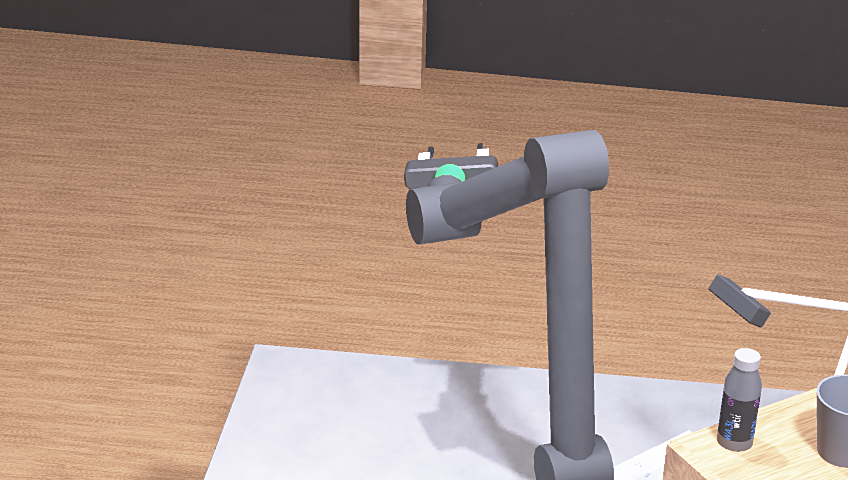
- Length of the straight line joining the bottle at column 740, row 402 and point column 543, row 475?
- 0.41 m
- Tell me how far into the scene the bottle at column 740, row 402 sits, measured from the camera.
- 1.90 m
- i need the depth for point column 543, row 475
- 2.22 m
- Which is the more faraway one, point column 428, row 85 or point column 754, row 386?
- point column 428, row 85
